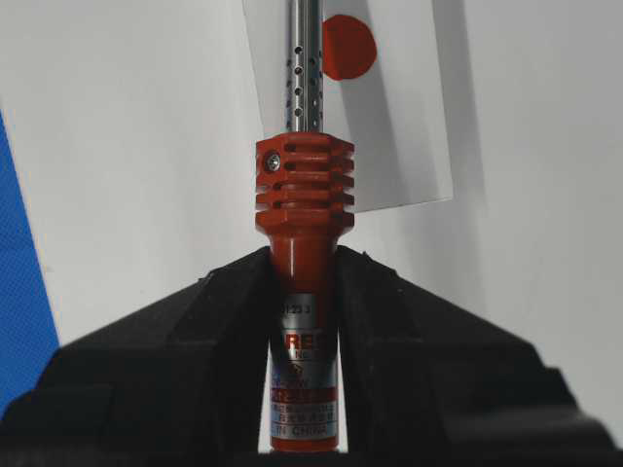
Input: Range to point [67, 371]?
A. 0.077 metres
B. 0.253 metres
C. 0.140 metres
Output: A
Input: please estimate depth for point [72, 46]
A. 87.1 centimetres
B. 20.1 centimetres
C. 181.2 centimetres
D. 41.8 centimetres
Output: B
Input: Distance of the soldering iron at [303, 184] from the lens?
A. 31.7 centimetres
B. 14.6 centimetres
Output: B
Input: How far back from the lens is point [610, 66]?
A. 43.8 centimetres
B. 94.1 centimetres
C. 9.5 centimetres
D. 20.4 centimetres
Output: D
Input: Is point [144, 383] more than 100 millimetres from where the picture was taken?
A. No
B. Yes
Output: A
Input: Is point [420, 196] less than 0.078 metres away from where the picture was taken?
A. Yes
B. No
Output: B
